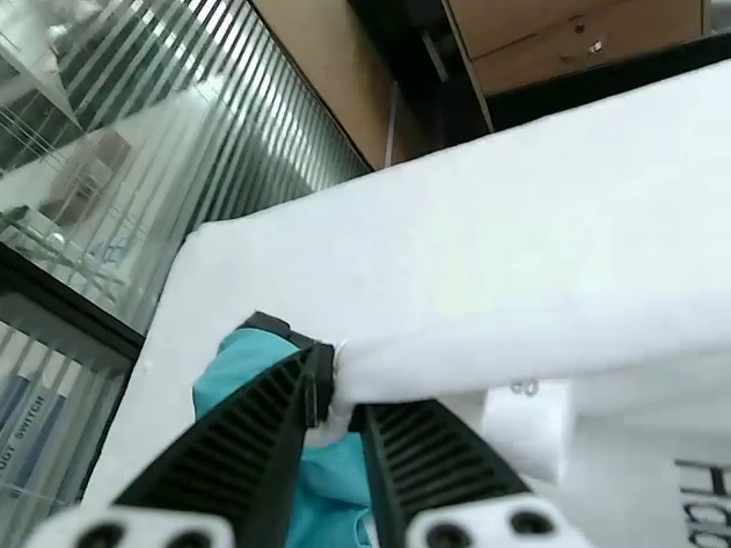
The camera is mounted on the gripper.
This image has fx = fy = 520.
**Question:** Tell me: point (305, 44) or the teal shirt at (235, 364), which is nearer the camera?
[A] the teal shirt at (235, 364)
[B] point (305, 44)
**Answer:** A

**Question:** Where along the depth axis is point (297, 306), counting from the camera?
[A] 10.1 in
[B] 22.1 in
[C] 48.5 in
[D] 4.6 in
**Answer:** B

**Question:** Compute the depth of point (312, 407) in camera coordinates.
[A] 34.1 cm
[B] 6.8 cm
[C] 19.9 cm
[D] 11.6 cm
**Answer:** D

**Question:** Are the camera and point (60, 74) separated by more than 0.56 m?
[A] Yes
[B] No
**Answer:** A

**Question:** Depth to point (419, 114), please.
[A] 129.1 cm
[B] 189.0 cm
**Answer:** B

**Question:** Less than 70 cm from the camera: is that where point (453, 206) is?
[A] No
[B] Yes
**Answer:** B

